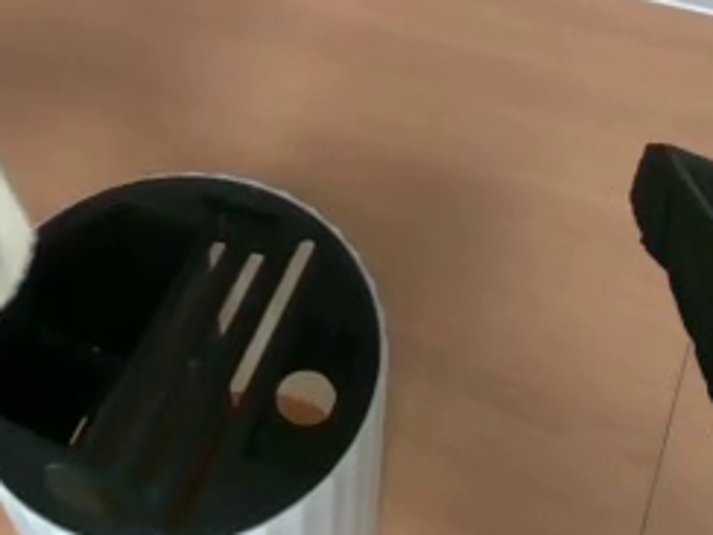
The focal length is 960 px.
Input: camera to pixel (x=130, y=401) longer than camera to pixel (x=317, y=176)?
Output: no
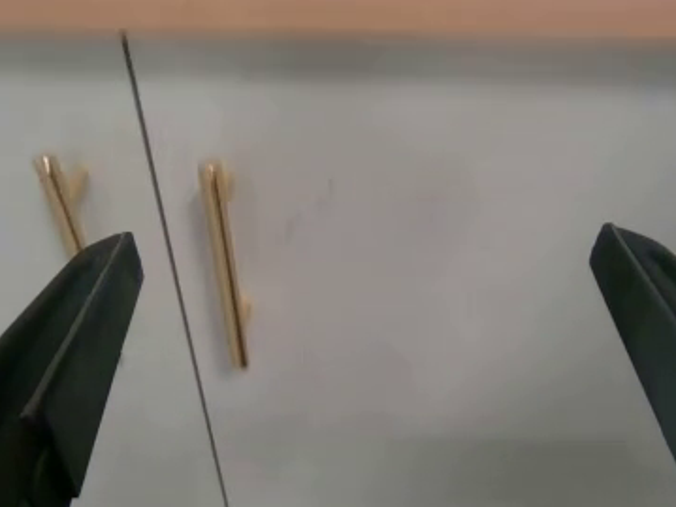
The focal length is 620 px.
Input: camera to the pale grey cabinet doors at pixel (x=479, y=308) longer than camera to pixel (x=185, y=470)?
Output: no
